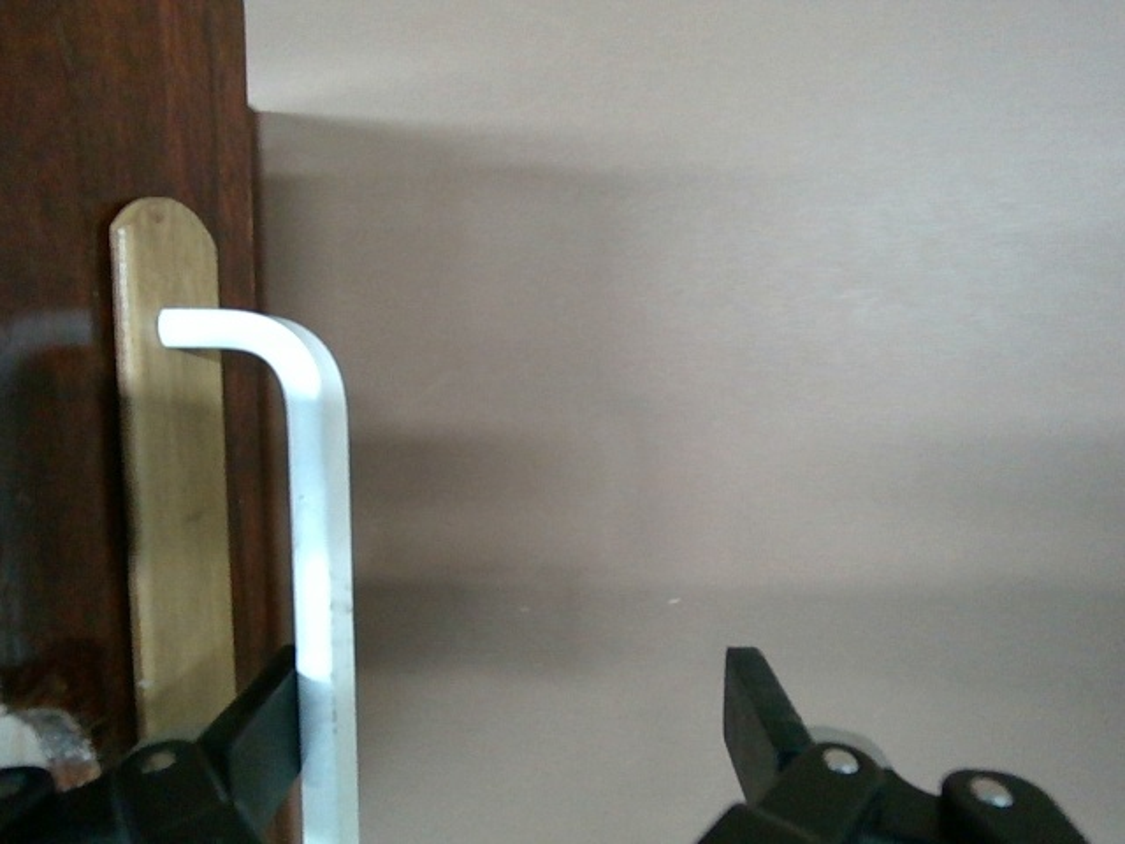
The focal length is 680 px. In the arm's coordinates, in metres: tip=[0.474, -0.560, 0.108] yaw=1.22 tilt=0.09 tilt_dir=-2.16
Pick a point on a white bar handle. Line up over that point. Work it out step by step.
White bar handle: pixel (320, 530)
Going straight down, the gripper lands at: (568, 559)
Offset right in the picture ≈ -0.033 m
Offset up in the picture ≈ 0.046 m
Picture right, in the arm's axes = (cos(yaw), sin(yaw)) = (cos(1.22), sin(1.22)) = (0.344, 0.939)
Picture up, in the arm's axes = (-sin(yaw), cos(yaw)) = (-0.939, 0.344)
Move = offset right × picture right + offset up × picture up = -0.033 × (0.344, 0.939) + 0.046 × (-0.939, 0.344) = (-0.055, -0.015) m
New position = tip + move = (0.474, -0.560) + (-0.055, -0.015) = (0.419, -0.575) m
Length of the move = √((-0.055)² + (-0.015)²) = 0.057 m
Lined up before moving (within 0.02 m)? 0.057 ≥ 0.02, so no
